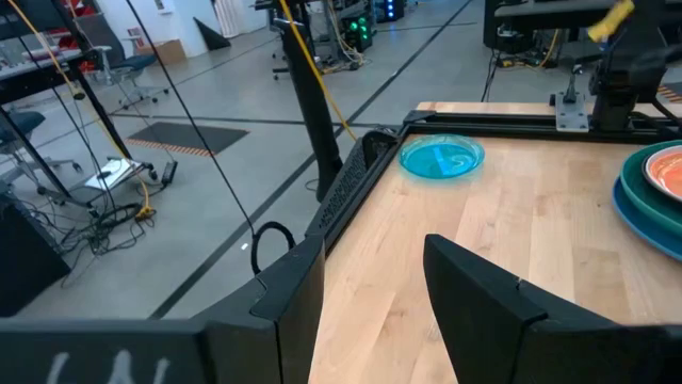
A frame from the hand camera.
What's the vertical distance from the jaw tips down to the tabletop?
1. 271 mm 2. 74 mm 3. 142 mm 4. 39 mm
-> 1
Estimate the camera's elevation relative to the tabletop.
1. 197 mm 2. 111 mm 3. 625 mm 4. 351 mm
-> 4
